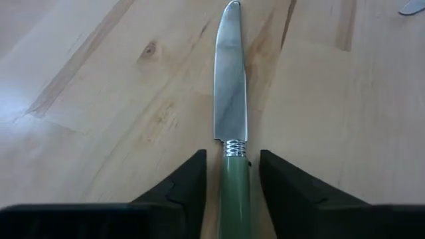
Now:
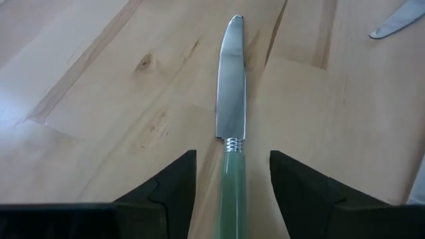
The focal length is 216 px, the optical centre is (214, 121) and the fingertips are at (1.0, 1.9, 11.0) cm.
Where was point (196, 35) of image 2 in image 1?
[205, 18]
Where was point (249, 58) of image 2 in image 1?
[263, 41]
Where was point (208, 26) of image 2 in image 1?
[216, 8]
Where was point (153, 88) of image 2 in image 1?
[159, 77]
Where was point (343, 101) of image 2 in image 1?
[370, 87]
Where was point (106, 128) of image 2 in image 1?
[110, 121]
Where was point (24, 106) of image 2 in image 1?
[23, 100]
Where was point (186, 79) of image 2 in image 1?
[195, 67]
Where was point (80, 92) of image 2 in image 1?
[81, 84]
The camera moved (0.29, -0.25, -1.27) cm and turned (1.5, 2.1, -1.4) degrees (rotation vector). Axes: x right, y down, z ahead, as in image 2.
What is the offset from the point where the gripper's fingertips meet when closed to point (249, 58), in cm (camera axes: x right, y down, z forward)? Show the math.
Same point in image 1: (263, 41)
Lens distortion: small
With the camera's turn undone = (263, 41) rotated by (-1.5, -2.1, 1.4) degrees = (256, 49)
Shift in y = 49 - 58 = -9 px, too small to triangulate
Estimated depth ~ 16.3 cm
Right of the camera = (x - centre x) * depth / focal length = (249 - 214) * 16.3 / 216 = 2.6 cm
Down from the camera = (y - centre y) * depth / focal length = (58 - 121) * 16.3 / 216 = -4.8 cm
Offset = (right, down, depth) - fingertips = (2.6, -4.8, 16.3) - (1.0, 1.9, 11.0) = (1.6, -6.7, 5.3) cm
Is that point where the fingertips would close? no
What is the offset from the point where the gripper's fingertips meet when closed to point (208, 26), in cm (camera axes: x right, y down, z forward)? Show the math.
Same point in image 1: (216, 8)
Lens distortion: small
With the camera's turn undone = (216, 8) rotated by (-1.5, -2.1, 1.4) degrees = (211, 15)
Shift in y = 15 - 26 = -11 px
Pixels from centre = 15 - 121 = -106 px
Depth = (focal length * move down - pixels from centre * move ahead) / shift = (216 * (-0.25) - (-106) * (-1.27)) / (-11) = (-54 - 134.62) / (-11) = -188.62 / (-11) = 17.1 cm
Right of the camera = (x - centre x) * depth / focal length = (208 - 214) * 17.1 / 216 = -0.5 cm
Down from the camera = (y - centre y) * depth / focal length = (26 - 121) * 17.1 / 216 = -7.5 cm
Offset = (right, down, depth) - fingertips = (-0.5, -7.5, 17.1) - (1.0, 1.9, 11.0) = (-1.5, -9.4, 6.1) cm
Is that point where the fingertips would close? no
